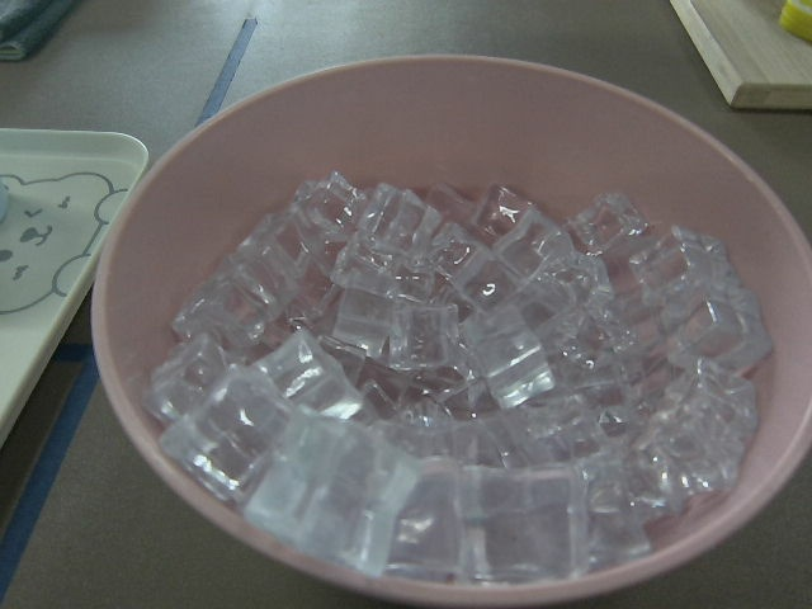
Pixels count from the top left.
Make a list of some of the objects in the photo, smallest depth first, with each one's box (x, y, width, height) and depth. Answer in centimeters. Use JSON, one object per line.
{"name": "clear ice cube", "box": [245, 419, 174, 157], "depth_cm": 11.4}
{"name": "clear ice cube", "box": [386, 458, 78, 126], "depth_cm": 12.7}
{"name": "clear ice cube", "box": [462, 467, 127, 117], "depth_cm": 13.1}
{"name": "clear ice cube", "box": [160, 365, 132, 139], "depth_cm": 13.5}
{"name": "clear ice cube", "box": [145, 334, 87, 90], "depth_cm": 15.0}
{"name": "clear ice cube", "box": [254, 329, 109, 90], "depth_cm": 16.4}
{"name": "clear ice cube", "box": [462, 307, 94, 100], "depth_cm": 19.8}
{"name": "clear ice cube", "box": [390, 303, 69, 67], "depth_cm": 21.3}
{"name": "clear ice cube", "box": [331, 285, 64, 74], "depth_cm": 21.4}
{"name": "clear ice cube", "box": [449, 250, 72, 61], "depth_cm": 22.6}
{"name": "clear ice cube", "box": [568, 193, 80, 62], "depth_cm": 22.7}
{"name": "clear ice cube", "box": [492, 209, 83, 69], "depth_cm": 22.8}
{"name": "clear ice cube", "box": [358, 184, 84, 71], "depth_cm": 23.5}
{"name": "pink plastic bowl", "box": [93, 57, 719, 549], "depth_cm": 23.7}
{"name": "clear ice cube", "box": [473, 185, 62, 56], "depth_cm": 24.8}
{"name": "clear ice cube", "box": [424, 183, 52, 43], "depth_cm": 25.0}
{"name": "white bear tray", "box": [0, 129, 147, 316], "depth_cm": 32.8}
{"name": "wooden cutting board", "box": [671, 0, 141, 109], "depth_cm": 39.1}

